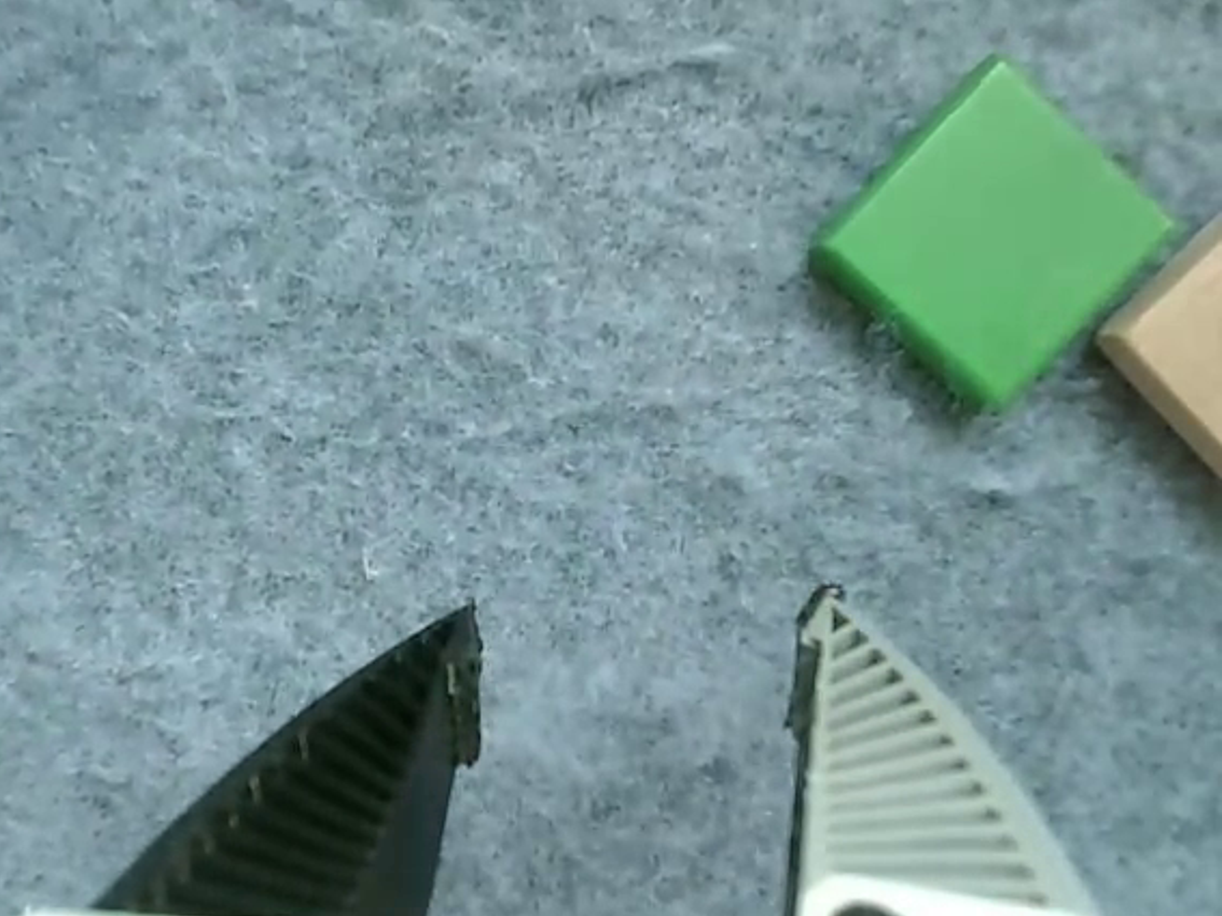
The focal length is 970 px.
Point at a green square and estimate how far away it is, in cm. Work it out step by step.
Pixel: (990, 223)
Edges: (900, 338), (1087, 141)
Apparent size = √((1087 - 900)² + (338 - 141)²) = 272 px
True size ≈ 3.5 cm
Distance from the camera = focal length × true size / apparent size = 970 × 3.5 / 272 = 12.5 cm
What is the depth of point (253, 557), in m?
0.152
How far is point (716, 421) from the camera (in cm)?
14.6
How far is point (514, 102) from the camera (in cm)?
14.2
